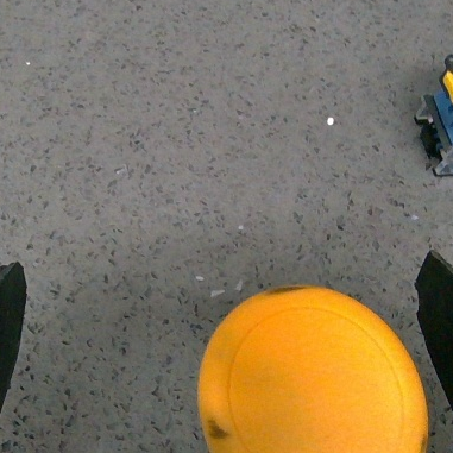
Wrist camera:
**Question:** Compute the lateral displacement of the yellow cap at (306,372) from the center of the fingertips. Measure in m. Digits only. Count left as positive.
**Answer:** -0.014

